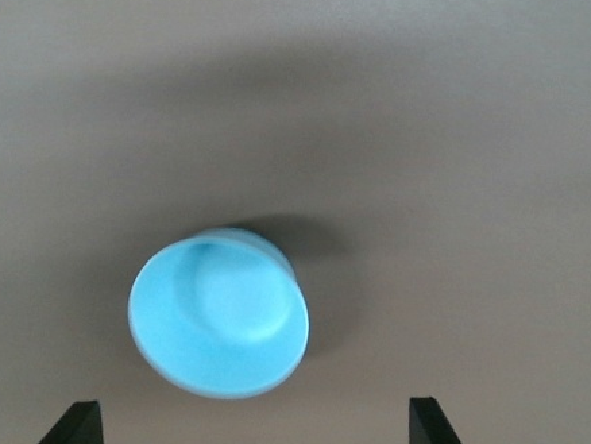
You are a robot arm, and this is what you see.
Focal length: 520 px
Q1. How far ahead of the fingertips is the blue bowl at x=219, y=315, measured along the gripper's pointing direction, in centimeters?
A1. 23.1 centimeters

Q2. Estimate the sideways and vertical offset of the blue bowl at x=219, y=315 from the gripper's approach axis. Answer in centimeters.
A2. 4.1 centimeters left and 4.0 centimeters down

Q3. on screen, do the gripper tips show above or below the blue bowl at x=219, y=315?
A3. below

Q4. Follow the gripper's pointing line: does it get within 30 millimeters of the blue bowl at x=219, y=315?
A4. no

